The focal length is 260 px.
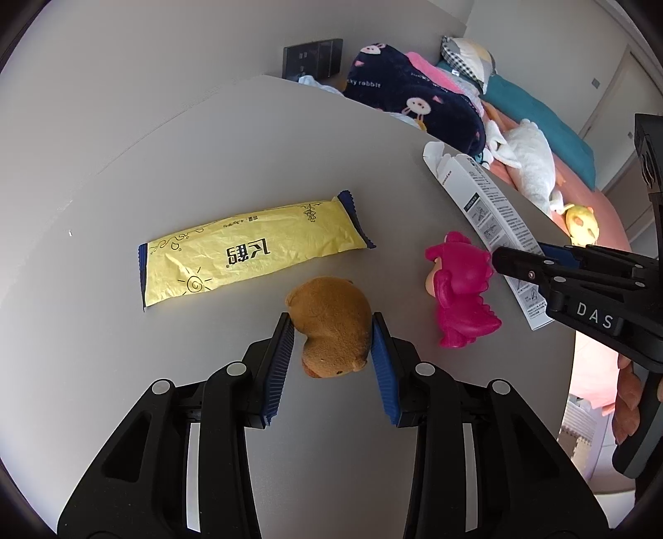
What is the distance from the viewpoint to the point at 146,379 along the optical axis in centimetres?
10.4

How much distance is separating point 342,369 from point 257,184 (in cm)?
14.3

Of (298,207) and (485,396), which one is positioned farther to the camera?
(298,207)

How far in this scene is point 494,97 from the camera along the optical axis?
1.109 m

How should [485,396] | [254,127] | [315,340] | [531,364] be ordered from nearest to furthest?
[485,396], [315,340], [531,364], [254,127]

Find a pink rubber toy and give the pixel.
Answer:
[460, 290]

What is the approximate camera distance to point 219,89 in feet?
0.827

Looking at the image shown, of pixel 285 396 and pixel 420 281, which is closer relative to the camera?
pixel 285 396

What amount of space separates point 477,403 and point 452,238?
0.113 m

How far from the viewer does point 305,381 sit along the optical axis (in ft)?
0.397

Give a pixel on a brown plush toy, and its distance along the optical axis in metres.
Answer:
(331, 327), 0.101 metres

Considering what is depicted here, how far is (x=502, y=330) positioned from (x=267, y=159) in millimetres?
225

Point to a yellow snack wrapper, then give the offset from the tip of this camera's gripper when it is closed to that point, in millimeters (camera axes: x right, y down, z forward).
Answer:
[248, 253], offset (-46, -41, 6)

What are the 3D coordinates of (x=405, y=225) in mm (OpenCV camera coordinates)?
(53, -28, 180)

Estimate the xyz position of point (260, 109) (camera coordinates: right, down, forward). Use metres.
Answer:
(-0.079, -0.169, 0.236)

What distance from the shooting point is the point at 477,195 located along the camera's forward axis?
0.158 meters

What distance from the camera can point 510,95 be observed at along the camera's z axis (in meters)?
1.068

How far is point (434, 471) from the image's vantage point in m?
0.039

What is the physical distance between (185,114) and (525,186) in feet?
2.997

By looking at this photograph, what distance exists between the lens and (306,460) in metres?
0.100
